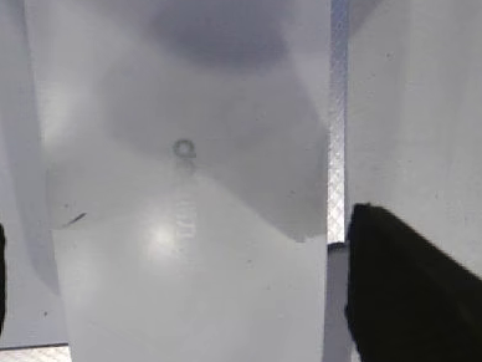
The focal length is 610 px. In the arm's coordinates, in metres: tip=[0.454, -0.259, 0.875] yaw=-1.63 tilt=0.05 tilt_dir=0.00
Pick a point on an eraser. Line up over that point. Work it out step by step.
Eraser: pixel (178, 116)
Going straight down, the gripper lands at: (172, 212)
Gap right in the picture ≈ 0.001 m
Gap up in the picture ≈ 0.022 m
Picture right, in the arm's axes = (cos(yaw), sin(yaw)) = (cos(-1.63), sin(-1.63)) = (-0.059, -0.998)
Picture up, in the arm's axes = (-sin(yaw), cos(yaw)) = (0.998, -0.059)
Move = gap right · picture right + gap up · picture up = 0.001 · (-0.059, -0.998) + 0.022 · (0.998, -0.059) = (0.022, -0.002) m
New position = tip + move = (0.454, -0.259) + (0.022, -0.002) = (0.476, -0.261) m
Length of the move = √(0.022² + (-0.002)²) = 0.022 m
Already lined up (within 0.02 m)? 0.022 ≥ 0.02, so no
